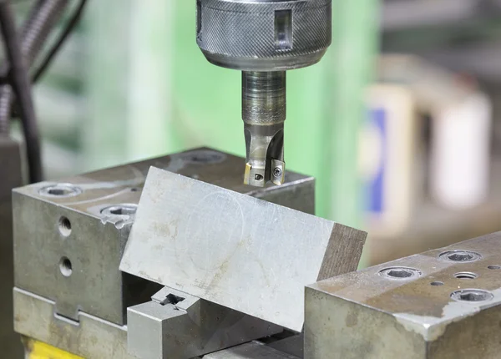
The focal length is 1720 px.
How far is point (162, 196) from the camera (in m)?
0.832
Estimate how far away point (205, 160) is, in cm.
95.5
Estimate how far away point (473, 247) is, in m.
0.824
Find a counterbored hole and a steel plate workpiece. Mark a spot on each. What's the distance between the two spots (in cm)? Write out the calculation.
Counterbored hole: at (472, 295), depth ≈ 76.0 cm
Steel plate workpiece: at (234, 247), depth ≈ 80.5 cm
Difference across the image ≈ 10.7 cm
Depth difference = 80.5 - 76.0 = 4.5 cm
Total distance = √(difference across the image² + depth difference²) = √(10.7² + 4.5²) = 11.6 cm
